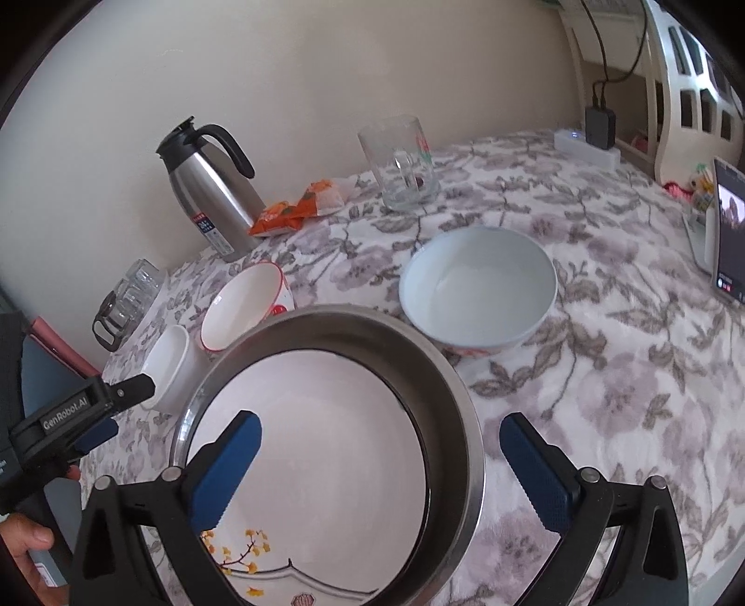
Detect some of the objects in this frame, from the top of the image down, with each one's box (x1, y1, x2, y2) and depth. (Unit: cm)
clear glass mug: [358, 115, 440, 210], 29.1 cm
orange snack packet: [249, 179, 354, 237], 39.8 cm
white bowl: [399, 226, 557, 356], 21.8 cm
white bowl with red rim: [200, 262, 295, 352], 31.7 cm
stainless steel basin: [170, 305, 484, 606], 14.5 cm
white bowl: [141, 325, 210, 415], 32.7 cm
white plate: [189, 350, 427, 606], 15.0 cm

